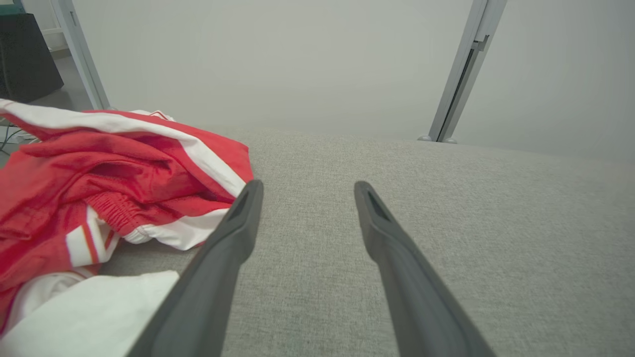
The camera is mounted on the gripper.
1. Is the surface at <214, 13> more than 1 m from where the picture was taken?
No.
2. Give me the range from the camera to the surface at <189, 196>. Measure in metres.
0.194 m.
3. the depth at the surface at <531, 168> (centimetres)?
31.0 cm.
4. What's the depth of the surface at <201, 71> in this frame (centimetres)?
64.4 cm.
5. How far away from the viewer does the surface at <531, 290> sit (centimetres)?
17.4 cm.
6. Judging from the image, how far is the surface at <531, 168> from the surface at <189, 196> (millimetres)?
402 mm.
